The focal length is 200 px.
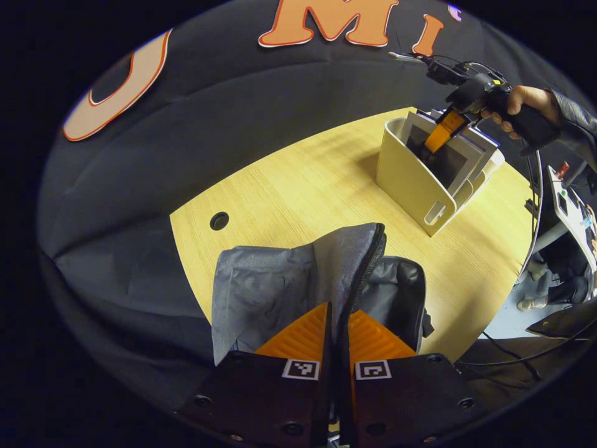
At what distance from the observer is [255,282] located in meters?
0.353

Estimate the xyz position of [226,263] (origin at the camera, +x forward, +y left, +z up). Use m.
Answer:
(0.380, 0.148, -0.088)

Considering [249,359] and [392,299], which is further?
[392,299]

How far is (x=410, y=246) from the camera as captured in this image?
1.248ft

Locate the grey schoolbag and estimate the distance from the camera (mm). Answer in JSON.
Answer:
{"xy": [265, 286], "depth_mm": 347}

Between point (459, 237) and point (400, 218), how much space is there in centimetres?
16.7

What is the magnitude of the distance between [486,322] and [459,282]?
145 millimetres

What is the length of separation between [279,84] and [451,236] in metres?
0.589

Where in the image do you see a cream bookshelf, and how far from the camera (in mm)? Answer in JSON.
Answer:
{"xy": [411, 183], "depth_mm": 357}

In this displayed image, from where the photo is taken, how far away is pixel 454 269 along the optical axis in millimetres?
330

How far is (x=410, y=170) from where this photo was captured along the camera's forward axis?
33.9 cm

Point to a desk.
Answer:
(574,220)

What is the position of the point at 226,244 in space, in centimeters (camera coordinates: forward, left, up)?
(45.1, 17.2, -5.4)

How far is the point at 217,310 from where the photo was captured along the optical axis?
32.4cm

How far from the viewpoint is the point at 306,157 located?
1.878 ft

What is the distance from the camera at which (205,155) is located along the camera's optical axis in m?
0.454

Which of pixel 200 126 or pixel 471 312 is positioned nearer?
pixel 471 312

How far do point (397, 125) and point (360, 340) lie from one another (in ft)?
1.498

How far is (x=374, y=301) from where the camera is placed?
303mm

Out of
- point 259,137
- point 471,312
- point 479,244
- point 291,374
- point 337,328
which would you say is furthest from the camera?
point 259,137

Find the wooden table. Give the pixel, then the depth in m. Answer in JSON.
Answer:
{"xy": [309, 186], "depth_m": 0.507}
